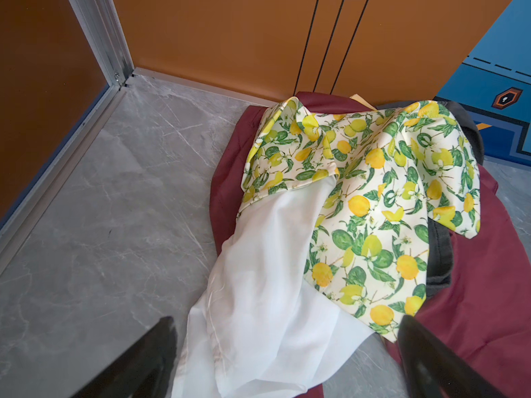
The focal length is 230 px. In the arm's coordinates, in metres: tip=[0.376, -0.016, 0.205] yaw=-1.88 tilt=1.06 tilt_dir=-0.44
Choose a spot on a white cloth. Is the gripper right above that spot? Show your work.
White cloth: at (271, 337)
Where the gripper would land: (257, 345)
Offset right in the image ≈ 0.011 m
Offset up in the image ≈ 0.005 m
Image right, in the arm's axes = (cos(yaw), sin(yaw)) = (cos(-1.88), sin(-1.88)) = (-0.304, -0.953)
Image up, in the arm's axes = (-sin(yaw), cos(yaw)) = (0.953, -0.304)
Move = offset right * image right + offset up * image up = 0.011 * (-0.304, -0.953) + 0.005 * (0.953, -0.304) = (0.001, -0.012) m
Goal = tip + move = (0.376, -0.016) + (0.001, -0.012) = (0.377, -0.028) m
Length of the move = sqrt(0.001^2 + (-0.012)^2) = 0.012 m
Lined up (within 0.02 m)? 0.012 < 0.02, so yes
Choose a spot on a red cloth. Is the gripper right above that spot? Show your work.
Red cloth: at (485, 316)
Where the gripper would land: (257, 345)
Offset right in the image ≈ 0.298 m
Offset up in the image ≈ 0.029 m
Image right, in the arm's axes = (cos(yaw), sin(yaw)) = (cos(-1.88), sin(-1.88)) = (-0.304, -0.953)
Image up, in the arm's axes = (-sin(yaw), cos(yaw)) = (0.953, -0.304)
Move = offset right * image right + offset up * image up = 0.298 * (-0.304, -0.953) + 0.029 * (0.953, -0.304) = (-0.063, -0.293) m
Goal = tip + move = (0.376, -0.016) + (-0.063, -0.293) = (0.313, -0.309) m
Length of the move = sqrt((-0.063)^2 + (-0.293)^2) = 0.300 m
Lined up (within 0.02 m)? 0.300 >= 0.02, so no
